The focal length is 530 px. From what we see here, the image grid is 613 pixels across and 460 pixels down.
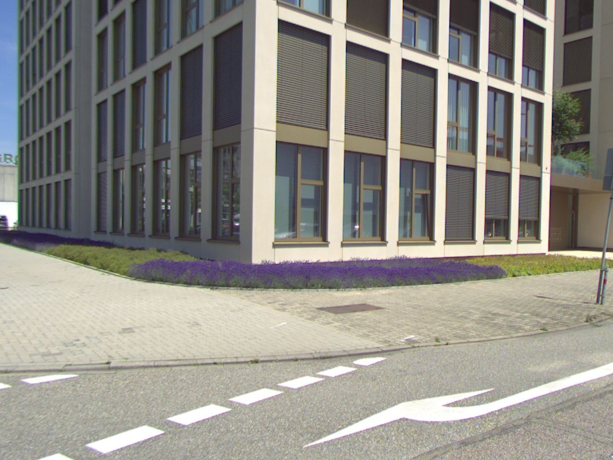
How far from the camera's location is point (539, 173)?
25053 millimetres

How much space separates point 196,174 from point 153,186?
12.6 feet

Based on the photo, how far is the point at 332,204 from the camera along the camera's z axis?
17.2 m

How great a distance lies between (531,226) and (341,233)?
12.9 m

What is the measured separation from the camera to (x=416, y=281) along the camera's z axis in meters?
13.6

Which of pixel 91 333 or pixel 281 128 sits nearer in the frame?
pixel 91 333

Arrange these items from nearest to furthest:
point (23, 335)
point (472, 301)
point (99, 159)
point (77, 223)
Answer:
1. point (23, 335)
2. point (472, 301)
3. point (99, 159)
4. point (77, 223)

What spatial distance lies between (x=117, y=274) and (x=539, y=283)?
1163 cm

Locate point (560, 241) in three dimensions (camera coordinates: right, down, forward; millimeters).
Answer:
(16992, 751, 34219)

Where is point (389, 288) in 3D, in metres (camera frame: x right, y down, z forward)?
(2.06, 1.38, 12.90)

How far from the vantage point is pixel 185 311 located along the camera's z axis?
9382 millimetres

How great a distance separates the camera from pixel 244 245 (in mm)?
15846

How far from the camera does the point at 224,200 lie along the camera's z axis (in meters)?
18.0

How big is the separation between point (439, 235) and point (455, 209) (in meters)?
1.56

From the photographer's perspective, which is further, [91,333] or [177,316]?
[177,316]

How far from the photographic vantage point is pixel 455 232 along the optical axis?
21.3 metres

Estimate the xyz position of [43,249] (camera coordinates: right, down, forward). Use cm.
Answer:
(-1050, 76, 2169)

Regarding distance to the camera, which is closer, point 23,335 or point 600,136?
point 23,335

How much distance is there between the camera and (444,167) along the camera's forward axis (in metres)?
20.5

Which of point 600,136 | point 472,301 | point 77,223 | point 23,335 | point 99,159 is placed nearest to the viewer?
point 23,335

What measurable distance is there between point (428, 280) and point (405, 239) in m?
5.73

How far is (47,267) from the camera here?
1606 cm

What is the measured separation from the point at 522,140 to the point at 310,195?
1218 cm
